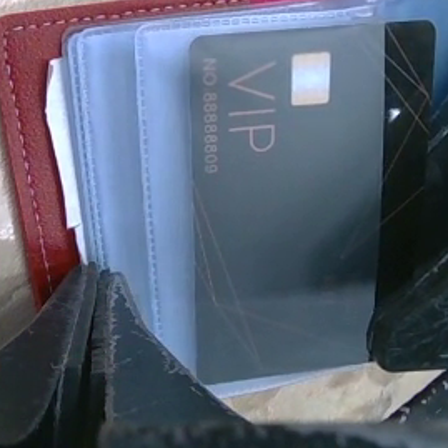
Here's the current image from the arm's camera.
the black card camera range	5.7 in
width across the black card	2.0 in
